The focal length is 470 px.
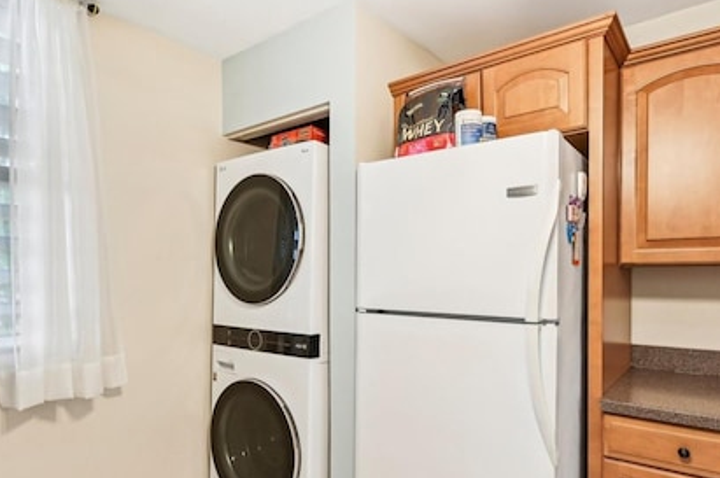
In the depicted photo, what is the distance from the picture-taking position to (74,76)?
6.31 feet

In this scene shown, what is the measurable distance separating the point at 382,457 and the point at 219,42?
6.72 feet

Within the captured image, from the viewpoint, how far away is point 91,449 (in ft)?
6.42

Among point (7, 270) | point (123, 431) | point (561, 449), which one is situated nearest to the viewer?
point (561, 449)

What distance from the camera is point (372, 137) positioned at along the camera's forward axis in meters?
2.05

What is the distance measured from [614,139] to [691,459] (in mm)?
1108

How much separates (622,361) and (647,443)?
1.61 ft

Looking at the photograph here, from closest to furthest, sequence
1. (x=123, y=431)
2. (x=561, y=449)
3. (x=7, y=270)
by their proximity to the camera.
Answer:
(x=561, y=449) → (x=7, y=270) → (x=123, y=431)

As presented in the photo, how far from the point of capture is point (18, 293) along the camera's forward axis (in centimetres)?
173

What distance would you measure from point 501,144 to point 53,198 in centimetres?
163

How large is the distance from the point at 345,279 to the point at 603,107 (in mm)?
1135

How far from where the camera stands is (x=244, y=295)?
221 cm

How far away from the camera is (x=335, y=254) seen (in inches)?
78.7

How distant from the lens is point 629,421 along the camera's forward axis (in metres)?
1.46

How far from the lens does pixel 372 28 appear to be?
207 cm

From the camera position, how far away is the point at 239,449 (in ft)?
7.26

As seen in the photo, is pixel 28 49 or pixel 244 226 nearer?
pixel 28 49

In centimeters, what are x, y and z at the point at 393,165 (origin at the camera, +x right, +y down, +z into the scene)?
(13, -27, 176)

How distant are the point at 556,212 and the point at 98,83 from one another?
6.34 feet

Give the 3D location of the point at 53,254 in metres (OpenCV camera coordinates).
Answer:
(-1.13, 0.07, 1.80)

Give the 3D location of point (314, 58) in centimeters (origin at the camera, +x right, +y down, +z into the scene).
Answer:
(-19, -78, 213)

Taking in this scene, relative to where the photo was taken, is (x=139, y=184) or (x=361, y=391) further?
(x=139, y=184)
